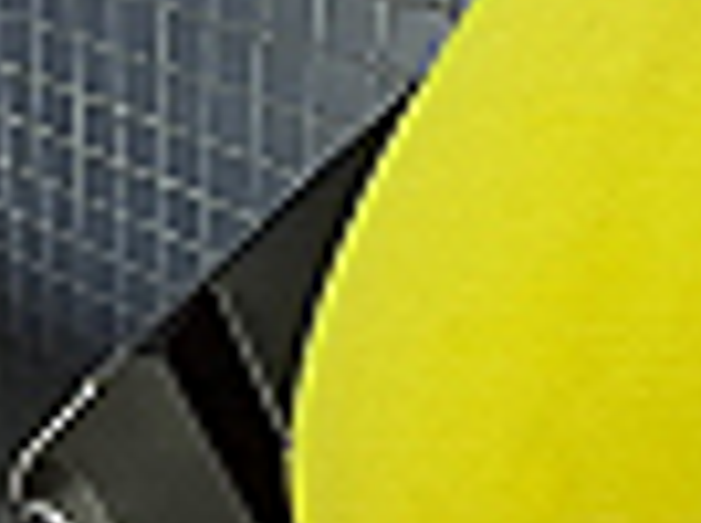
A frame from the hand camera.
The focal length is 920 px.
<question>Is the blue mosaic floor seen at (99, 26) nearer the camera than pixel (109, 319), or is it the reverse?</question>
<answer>the blue mosaic floor seen at (99, 26)</answer>
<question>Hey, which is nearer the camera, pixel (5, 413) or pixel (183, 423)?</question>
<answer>pixel (183, 423)</answer>
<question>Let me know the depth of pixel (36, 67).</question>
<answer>around 875 mm</answer>
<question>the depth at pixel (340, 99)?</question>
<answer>around 695 mm</answer>
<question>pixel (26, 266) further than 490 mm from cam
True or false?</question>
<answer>true</answer>
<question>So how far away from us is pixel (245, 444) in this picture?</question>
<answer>around 470 mm</answer>
